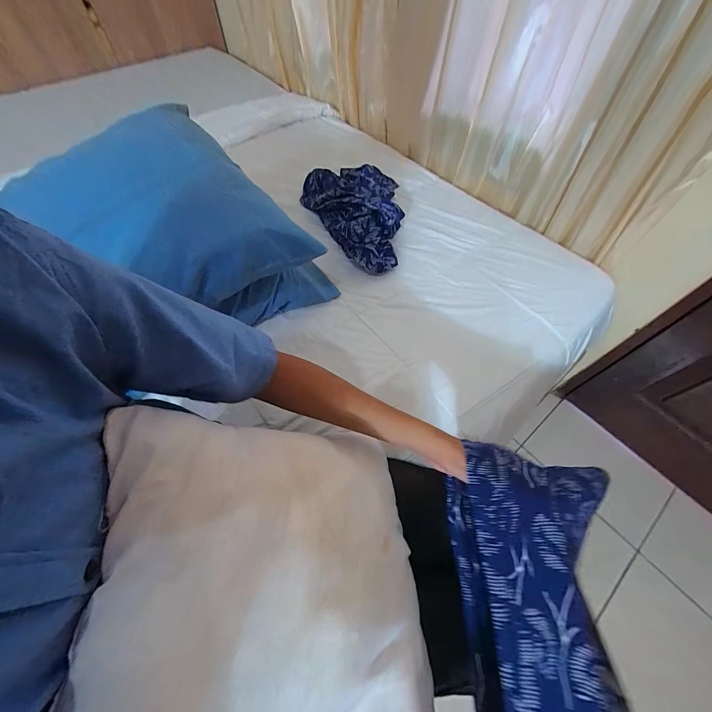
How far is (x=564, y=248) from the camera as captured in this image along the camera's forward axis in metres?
0.796

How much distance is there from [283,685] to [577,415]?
4.050ft

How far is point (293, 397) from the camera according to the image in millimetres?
402

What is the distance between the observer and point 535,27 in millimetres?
648

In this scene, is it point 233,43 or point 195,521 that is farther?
point 233,43

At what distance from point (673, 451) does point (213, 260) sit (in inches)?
53.13

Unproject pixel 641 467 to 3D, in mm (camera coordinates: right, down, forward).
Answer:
(951, 370, 1045)

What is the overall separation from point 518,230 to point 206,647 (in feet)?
3.190

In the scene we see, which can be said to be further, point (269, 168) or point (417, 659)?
point (269, 168)

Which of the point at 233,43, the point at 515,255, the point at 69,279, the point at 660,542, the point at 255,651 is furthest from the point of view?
the point at 233,43

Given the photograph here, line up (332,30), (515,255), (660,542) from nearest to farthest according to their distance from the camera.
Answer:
(515,255) → (332,30) → (660,542)

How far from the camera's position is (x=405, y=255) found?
2.557 ft

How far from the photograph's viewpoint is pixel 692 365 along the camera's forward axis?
792mm

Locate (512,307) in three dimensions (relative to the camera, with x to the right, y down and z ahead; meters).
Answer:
(0.341, -0.107, 0.685)

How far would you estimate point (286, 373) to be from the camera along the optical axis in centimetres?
39.1

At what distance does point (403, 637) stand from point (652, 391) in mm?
1010

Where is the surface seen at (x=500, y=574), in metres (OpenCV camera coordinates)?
(0.144, 0.217, 0.312)

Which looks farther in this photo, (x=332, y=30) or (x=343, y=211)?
(x=332, y=30)

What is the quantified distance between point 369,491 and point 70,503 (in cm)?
26.1

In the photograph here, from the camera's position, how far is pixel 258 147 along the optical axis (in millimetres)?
1080

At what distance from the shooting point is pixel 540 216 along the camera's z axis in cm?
83.2

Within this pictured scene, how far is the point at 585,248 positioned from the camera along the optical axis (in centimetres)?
77.0

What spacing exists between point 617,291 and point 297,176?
36.25 inches
